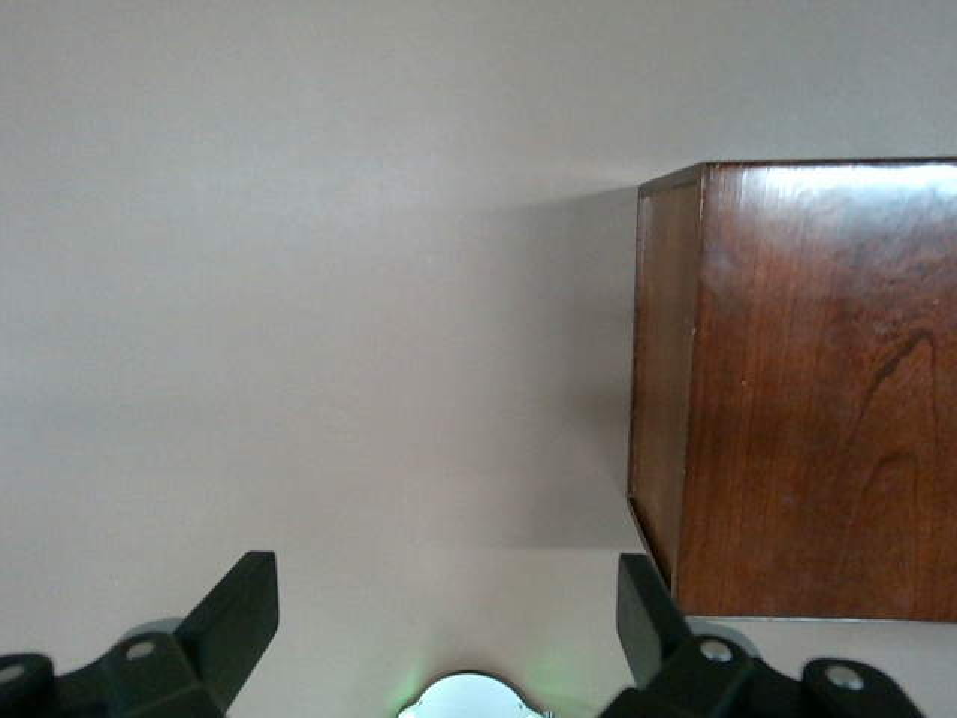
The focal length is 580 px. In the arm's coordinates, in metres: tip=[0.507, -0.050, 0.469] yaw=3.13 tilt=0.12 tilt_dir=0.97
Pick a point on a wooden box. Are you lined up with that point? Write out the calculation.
Wooden box: pixel (793, 455)
Where the gripper would land: (501, 342)
Error right in the image ~ 0.220 m
Error up in the image ~ -0.054 m
Image right, in the arm's axes = (cos(yaw), sin(yaw)) = (cos(3.13), sin(3.13)) = (-1.000, 0.012)
Image up, in the arm's axes = (-sin(yaw), cos(yaw)) = (-0.012, -1.000)
Move = error right * image right + error up * image up = 0.220 * (-1.000, 0.012) + (-0.054) * (-0.012, -1.000) = (-0.219, 0.057) m
New position = tip + move = (0.507, -0.050) + (-0.219, 0.057) = (0.288, 0.007) m
Distance to move = sqrt((-0.219)**2 + 0.057**2) = 0.226 m
Lined up (within 0.02 m)? 0.226 >= 0.02, so no
